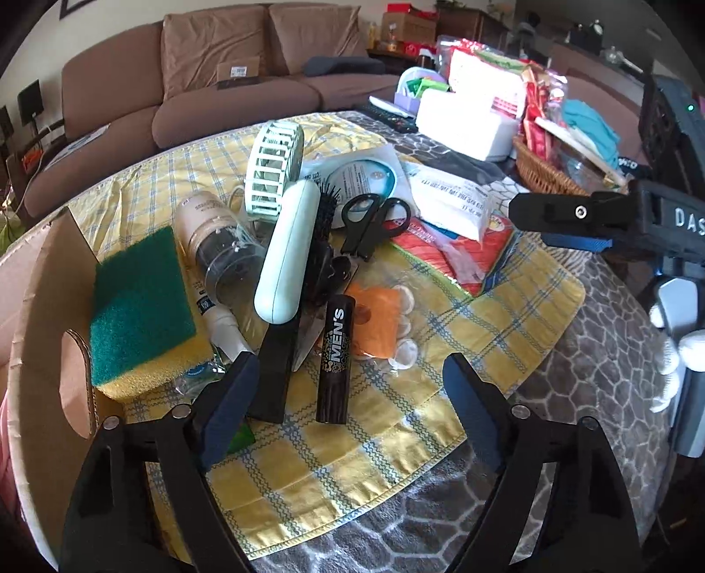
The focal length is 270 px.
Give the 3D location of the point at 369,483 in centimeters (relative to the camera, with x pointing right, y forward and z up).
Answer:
(1.0, 11.4, -10.4)

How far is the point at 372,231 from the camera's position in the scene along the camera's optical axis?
0.209m

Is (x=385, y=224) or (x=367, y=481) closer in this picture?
(x=367, y=481)

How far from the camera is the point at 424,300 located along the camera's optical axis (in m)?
0.196

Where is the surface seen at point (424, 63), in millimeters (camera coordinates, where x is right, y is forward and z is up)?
(393, 1046, 1163)

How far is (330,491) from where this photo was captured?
111 mm

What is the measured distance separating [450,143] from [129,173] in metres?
0.567

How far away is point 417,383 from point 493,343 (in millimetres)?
68

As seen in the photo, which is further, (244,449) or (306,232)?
(306,232)

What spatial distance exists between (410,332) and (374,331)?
0.094 ft

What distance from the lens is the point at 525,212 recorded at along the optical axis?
0.108m

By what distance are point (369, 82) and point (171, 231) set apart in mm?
1206

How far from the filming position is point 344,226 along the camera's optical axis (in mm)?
230

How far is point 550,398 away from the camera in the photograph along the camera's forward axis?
14.7cm

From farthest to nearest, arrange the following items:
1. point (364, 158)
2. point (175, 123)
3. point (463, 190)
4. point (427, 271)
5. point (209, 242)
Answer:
point (175, 123)
point (364, 158)
point (463, 190)
point (427, 271)
point (209, 242)

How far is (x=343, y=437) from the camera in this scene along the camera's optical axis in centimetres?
13.0

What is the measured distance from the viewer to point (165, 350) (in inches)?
4.18

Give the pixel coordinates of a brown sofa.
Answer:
[211, 79]
